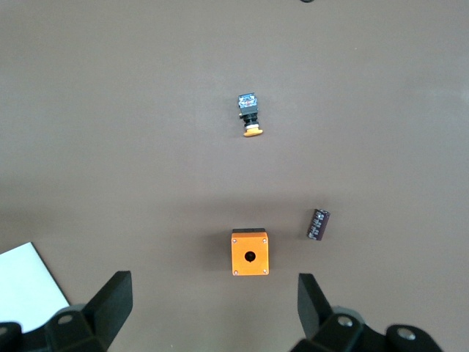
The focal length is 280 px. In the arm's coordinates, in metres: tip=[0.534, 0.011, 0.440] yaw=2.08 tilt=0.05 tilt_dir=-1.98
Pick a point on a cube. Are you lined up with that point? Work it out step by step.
Cube: pixel (250, 253)
Where the gripper would land: (235, 188)
Offset right in the picture ~ 0.031 m
Offset up in the picture ~ -0.124 m
Picture right, in the arm's axes = (cos(yaw), sin(yaw)) = (cos(2.08), sin(2.08)) = (-0.487, 0.873)
Picture up, in the arm's axes = (-sin(yaw), cos(yaw)) = (-0.873, -0.487)
Move = offset right * picture right + offset up * picture up = 0.031 * (-0.487, 0.873) + (-0.124) * (-0.873, -0.487) = (0.093, 0.087) m
Target = tip + move = (0.534, 0.011) + (0.093, 0.087) = (0.627, 0.098) m
Distance to move = sqrt(0.093**2 + 0.087**2) = 0.127 m
Lined up (within 0.02 m)? 0.127 >= 0.02, so no
